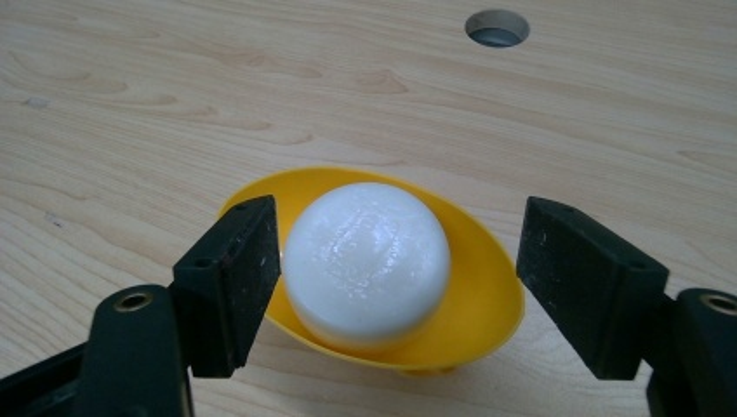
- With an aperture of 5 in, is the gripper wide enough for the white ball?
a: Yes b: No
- a
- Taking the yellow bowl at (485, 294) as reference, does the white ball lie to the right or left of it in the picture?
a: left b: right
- a
